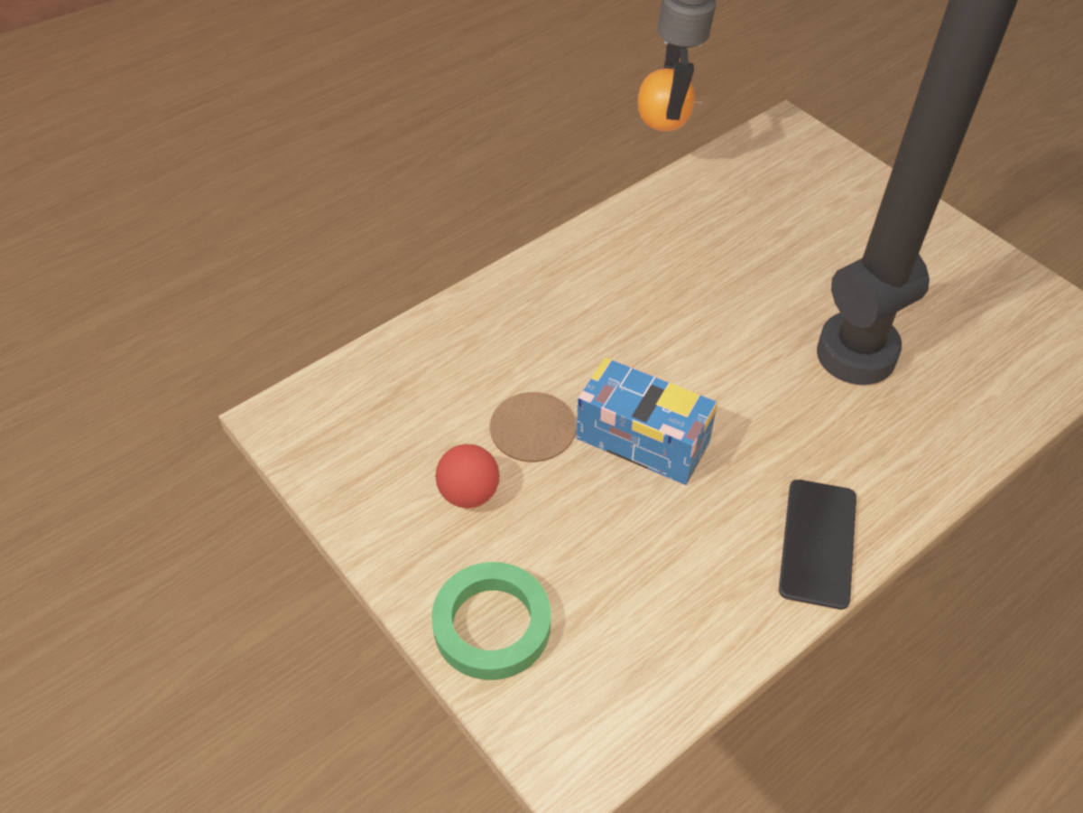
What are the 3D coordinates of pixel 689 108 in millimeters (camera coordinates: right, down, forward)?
(183, -368, 1366)

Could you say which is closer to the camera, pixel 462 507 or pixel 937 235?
pixel 462 507

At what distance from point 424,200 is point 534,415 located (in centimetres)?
168.6

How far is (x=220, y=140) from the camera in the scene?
2.952 metres

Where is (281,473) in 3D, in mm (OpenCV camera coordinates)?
(-280, 72, 1186)

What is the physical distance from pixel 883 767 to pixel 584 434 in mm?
1056

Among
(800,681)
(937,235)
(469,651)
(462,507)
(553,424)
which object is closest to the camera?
(469,651)

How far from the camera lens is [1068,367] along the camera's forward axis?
1.276 metres

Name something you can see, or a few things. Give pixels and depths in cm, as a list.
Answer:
- coaster (532, 426): 121.9 cm
- ball (467, 476): 110.9 cm

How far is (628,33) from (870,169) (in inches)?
76.11

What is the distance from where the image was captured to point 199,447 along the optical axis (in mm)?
2319

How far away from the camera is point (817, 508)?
1.147m

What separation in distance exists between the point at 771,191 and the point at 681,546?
569 millimetres

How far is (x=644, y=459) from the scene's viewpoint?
117.6 cm

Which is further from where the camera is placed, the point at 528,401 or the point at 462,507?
the point at 528,401

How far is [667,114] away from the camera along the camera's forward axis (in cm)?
134.4

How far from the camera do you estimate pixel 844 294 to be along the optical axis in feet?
3.910

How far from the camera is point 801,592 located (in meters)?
1.086
